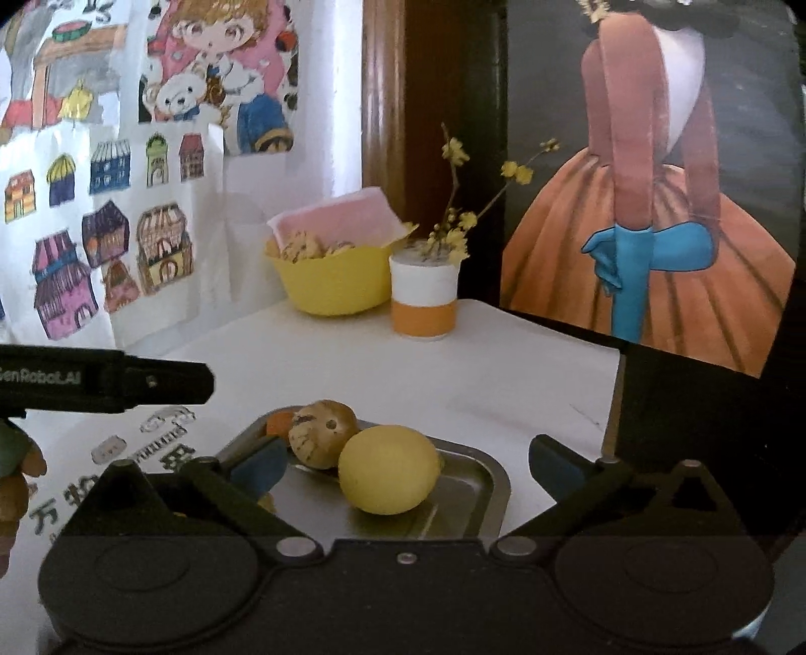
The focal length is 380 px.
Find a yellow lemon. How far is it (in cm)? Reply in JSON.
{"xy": [390, 467], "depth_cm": 20.5}
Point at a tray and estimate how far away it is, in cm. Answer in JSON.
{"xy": [466, 506], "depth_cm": 22.5}
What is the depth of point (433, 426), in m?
0.310
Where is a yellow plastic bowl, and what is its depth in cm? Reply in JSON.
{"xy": [345, 282], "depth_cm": 44.8}
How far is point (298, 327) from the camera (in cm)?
48.2
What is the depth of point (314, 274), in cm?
43.4
